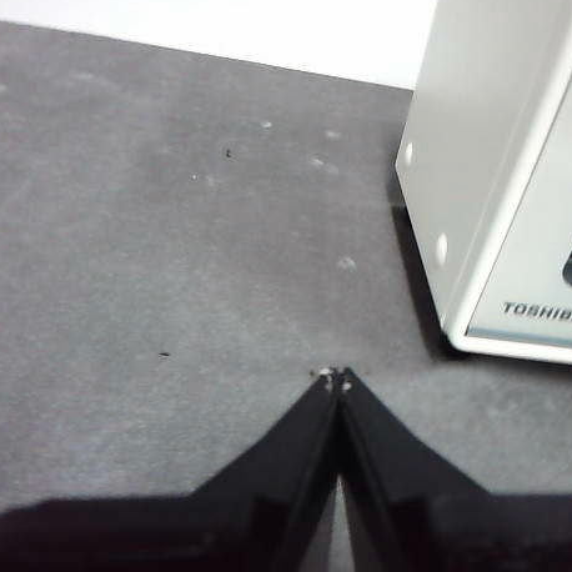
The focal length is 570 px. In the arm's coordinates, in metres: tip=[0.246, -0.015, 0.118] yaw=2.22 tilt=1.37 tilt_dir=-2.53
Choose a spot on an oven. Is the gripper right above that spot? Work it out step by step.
Oven: pixel (528, 174)
Spot straight below the gripper: below the image
Gap right in the image: about 0.073 m
Gap up in the image: about 0.123 m
Image right, in the arm's axes = (cos(yaw), sin(yaw)) = (cos(2.22), sin(2.22)) = (-0.605, 0.797)
Image up, in the arm's axes = (-sin(yaw), cos(yaw)) = (-0.797, -0.605)
Move = gap right * image right + gap up * image up = 0.073 * (-0.605, 0.797) + 0.123 * (-0.797, -0.605) = (-0.142, -0.016) m
New position = tip + move = (0.246, -0.015) + (-0.142, -0.016) = (0.104, -0.031) m
Length of the move = sqrt((-0.142)^2 + (-0.016)^2) = 0.143 m
Lined up (within 0.02 m)? 0.143 >= 0.02, so no
